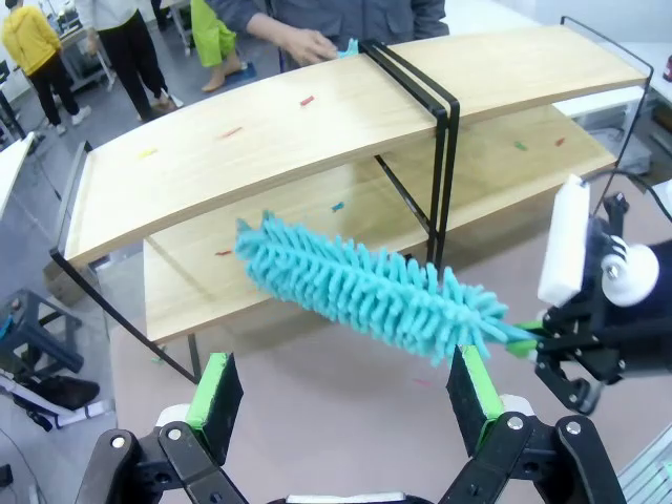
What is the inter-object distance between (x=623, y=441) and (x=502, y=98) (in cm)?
53.7

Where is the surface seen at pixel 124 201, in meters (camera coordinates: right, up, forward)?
(-0.221, 0.059, 0.353)

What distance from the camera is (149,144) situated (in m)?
0.41

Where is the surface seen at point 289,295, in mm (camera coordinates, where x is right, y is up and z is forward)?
(-47, -38, 383)

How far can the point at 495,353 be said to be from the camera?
1.799ft

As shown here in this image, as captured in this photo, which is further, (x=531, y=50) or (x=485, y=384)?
(x=531, y=50)

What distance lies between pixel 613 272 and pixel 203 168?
0.36 meters

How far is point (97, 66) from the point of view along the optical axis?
3.34 metres

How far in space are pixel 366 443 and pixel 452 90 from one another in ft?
1.55

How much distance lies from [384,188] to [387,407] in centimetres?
32.6

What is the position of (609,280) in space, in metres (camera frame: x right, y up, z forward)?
(0.155, -0.013, 0.176)

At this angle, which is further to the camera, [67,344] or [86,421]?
[67,344]

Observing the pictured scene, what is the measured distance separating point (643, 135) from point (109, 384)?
342.3 centimetres

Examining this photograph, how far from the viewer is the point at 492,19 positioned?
121.0 cm

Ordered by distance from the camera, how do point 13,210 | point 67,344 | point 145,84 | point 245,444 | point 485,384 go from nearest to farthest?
1. point 485,384
2. point 245,444
3. point 67,344
4. point 145,84
5. point 13,210

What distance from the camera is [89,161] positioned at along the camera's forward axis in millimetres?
413

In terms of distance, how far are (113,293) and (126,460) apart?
77.5 centimetres

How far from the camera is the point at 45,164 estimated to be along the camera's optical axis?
8.906 ft

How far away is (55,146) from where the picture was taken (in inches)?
113.16

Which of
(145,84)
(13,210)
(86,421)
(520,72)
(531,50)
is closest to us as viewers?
(520,72)

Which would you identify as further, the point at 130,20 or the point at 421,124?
the point at 130,20

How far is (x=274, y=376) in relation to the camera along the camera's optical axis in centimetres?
57.5

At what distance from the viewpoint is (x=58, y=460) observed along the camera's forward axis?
128.3 centimetres
